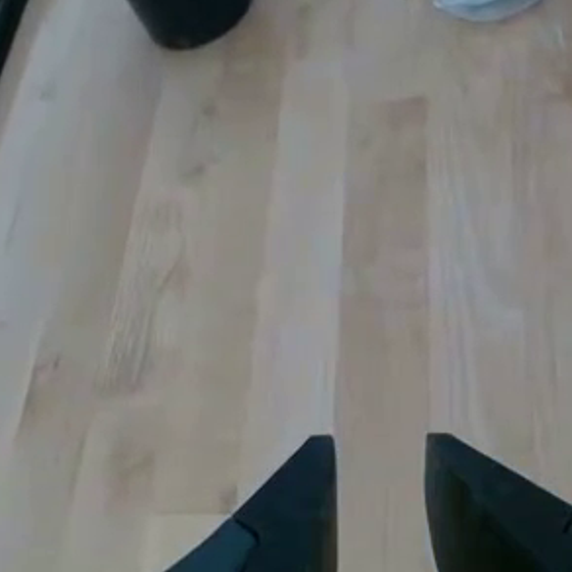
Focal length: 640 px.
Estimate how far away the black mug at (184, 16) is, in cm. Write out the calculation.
Physical span ≈ 7.4 cm
Opposite edges: (138, 16), (241, 16)
Apparent span = 241 - 138 = 103 px
Depth = focal length × physical span / apparent span = 640 × 7.4 / 103 = 46.0 cm
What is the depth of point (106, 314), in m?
0.383
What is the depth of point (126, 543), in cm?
31.9
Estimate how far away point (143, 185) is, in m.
0.419
